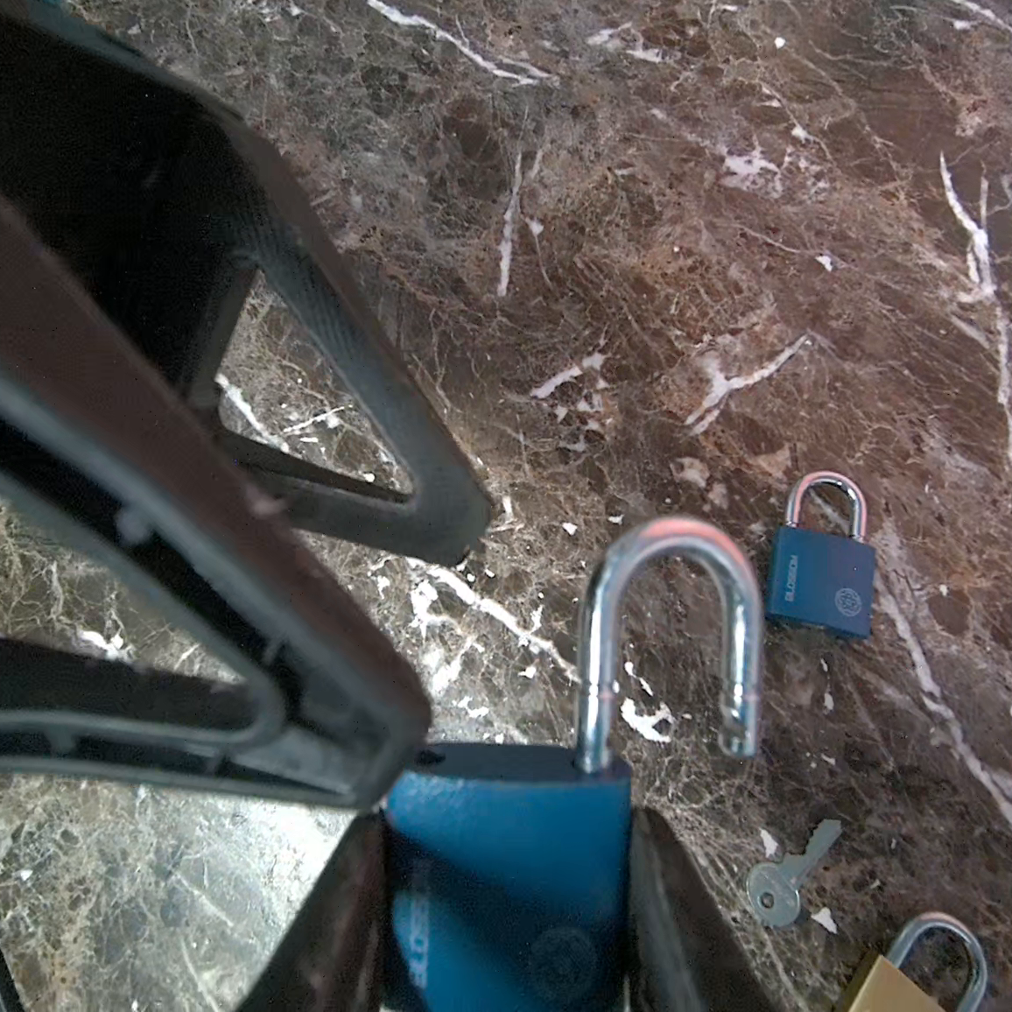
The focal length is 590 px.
Operator: Can you estimate how wide the blue padlock at (823, 565) actually is?
Robot: ~38 mm
Operator: how far between the glossy metal shackle at (677, 536) and the key at (776, 878)
Robot: ~187 mm
Operator: Can you tell me which is farther away, the key at (776, 878) or the glossy metal shackle at (677, 536)?
Robot: the key
Operator: how long the blue padlock at (823, 565) is?
Robot: ~66 mm
Operator: Checking: how far is the blue padlock at (823, 565) from my camera right now?
Robot: ~231 mm
